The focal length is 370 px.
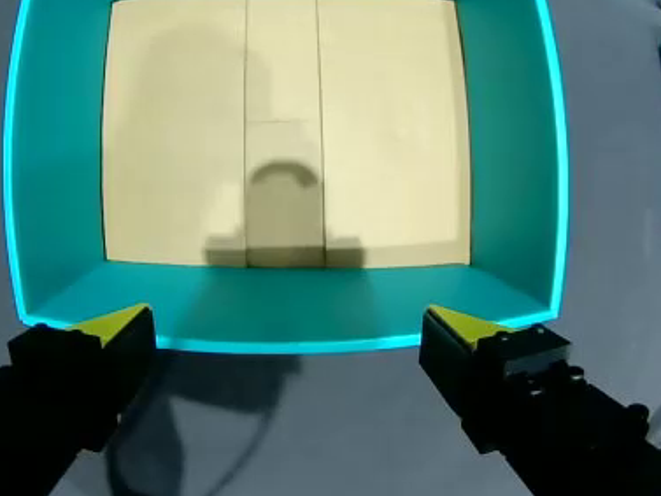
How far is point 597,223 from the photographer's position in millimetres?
370

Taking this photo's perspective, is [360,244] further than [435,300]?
Yes

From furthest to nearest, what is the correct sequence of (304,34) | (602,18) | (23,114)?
1. (602,18)
2. (304,34)
3. (23,114)

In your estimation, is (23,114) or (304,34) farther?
(304,34)

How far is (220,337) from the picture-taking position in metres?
0.21

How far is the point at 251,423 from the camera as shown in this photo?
1.210 ft

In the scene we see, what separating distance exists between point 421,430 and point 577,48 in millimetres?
487

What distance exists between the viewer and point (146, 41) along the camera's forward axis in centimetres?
27.8

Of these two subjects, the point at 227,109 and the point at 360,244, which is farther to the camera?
the point at 360,244

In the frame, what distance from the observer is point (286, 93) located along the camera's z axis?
303mm

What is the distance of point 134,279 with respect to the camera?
278 mm

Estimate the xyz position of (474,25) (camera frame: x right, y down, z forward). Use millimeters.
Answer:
(138, -198, 279)

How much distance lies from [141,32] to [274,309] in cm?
28.2

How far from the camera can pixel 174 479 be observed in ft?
1.25

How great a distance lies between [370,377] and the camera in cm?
37.0

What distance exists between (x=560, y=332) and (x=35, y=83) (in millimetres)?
580

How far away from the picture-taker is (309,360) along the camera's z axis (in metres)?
0.36

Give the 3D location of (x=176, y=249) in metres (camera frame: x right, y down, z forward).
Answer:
(-0.140, 0.005, 0.320)

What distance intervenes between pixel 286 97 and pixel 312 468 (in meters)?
0.41

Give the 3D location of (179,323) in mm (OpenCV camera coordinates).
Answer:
(-92, 50, 216)

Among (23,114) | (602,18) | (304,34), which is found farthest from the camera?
(602,18)

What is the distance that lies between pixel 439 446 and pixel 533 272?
0.28 meters
